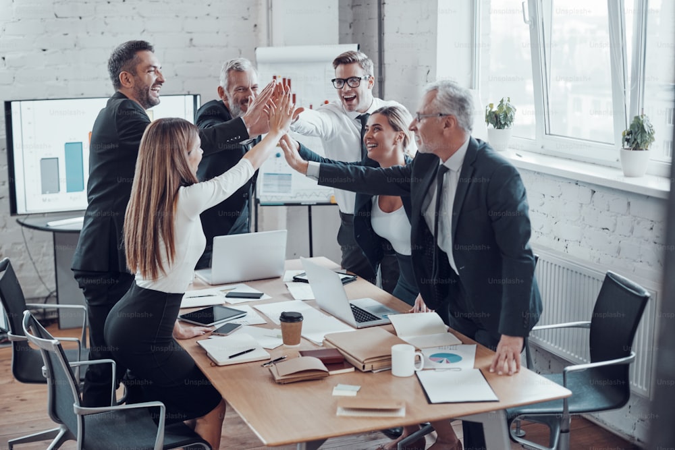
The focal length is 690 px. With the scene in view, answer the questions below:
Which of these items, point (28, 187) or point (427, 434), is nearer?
point (427, 434)

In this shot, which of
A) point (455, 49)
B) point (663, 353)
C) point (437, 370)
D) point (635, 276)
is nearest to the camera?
point (663, 353)

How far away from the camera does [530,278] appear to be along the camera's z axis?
214 centimetres

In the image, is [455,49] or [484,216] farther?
[455,49]

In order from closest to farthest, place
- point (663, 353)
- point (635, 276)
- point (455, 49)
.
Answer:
point (663, 353)
point (635, 276)
point (455, 49)

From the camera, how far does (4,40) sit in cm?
452

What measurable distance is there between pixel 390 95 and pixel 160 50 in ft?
5.48

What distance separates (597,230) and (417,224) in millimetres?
1143

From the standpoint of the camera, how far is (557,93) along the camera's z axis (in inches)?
147

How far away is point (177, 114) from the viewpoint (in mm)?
4719

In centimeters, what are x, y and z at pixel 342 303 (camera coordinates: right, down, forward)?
(2, 28, 249)

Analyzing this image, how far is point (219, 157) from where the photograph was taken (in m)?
3.36

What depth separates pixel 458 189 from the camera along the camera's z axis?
7.56 ft

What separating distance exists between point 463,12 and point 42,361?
3.04 meters

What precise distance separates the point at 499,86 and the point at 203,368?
9.00 feet

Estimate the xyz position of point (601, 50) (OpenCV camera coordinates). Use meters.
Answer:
(1.30, -0.86, 3.38)

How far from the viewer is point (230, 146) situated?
3.01 metres

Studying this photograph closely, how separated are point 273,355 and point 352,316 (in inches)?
14.7

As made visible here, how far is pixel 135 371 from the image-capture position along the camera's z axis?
2.23 m

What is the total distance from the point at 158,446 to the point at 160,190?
31.4 inches

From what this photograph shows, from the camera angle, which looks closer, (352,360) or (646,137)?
(352,360)

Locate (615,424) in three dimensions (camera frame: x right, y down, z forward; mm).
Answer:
(1282, 917, 3172)

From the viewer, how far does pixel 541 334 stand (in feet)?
11.3
